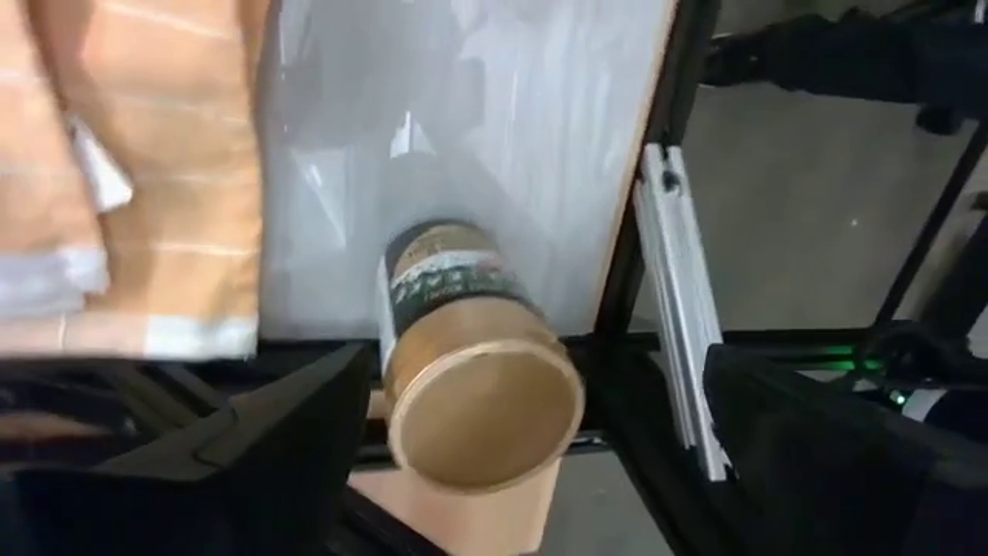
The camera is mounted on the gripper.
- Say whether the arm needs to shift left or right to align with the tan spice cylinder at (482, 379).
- Left.
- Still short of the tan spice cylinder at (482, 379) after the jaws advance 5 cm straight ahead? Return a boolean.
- False
